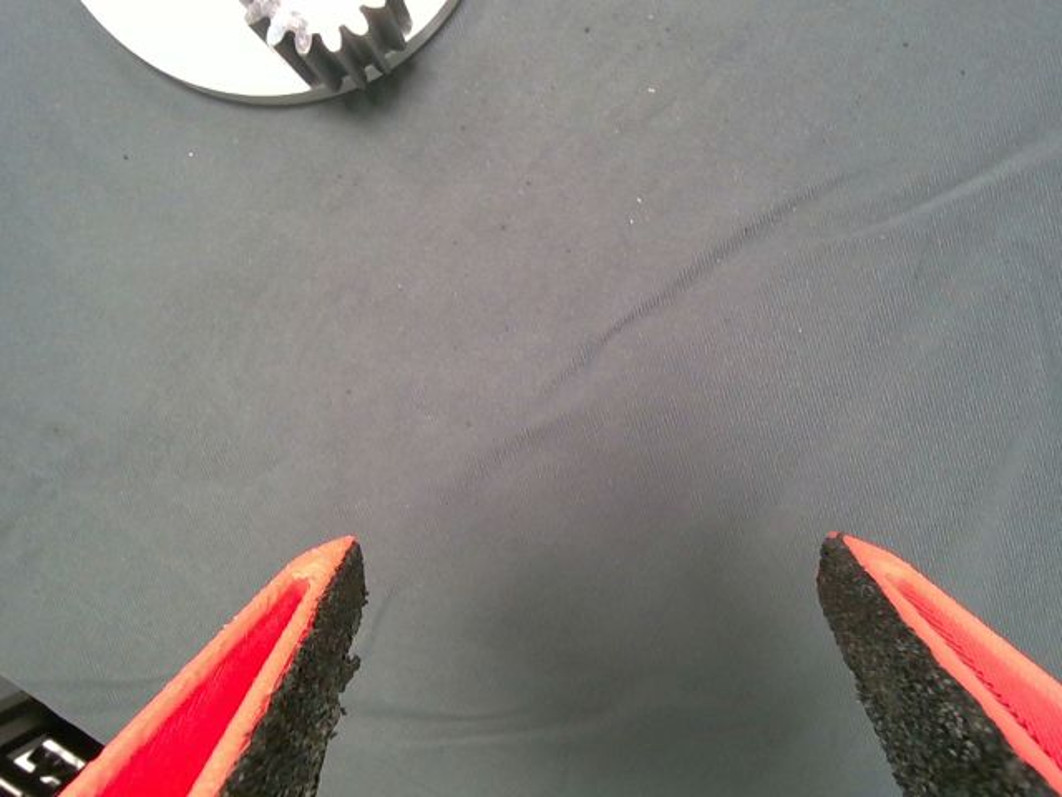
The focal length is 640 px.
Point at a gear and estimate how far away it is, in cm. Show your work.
Position in the image: (334, 42)
Endpoints: (271, 45), (405, 45)
Apparent size = 405 - 271 = 134 px
True size ~ 3.7 cm
Distance from the camera = focal length * true size / apparent size = 640 * 3.7 / 134 = 17.7 cm
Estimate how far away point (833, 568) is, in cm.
9.4
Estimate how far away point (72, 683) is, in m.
0.214
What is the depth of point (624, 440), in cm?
20.5
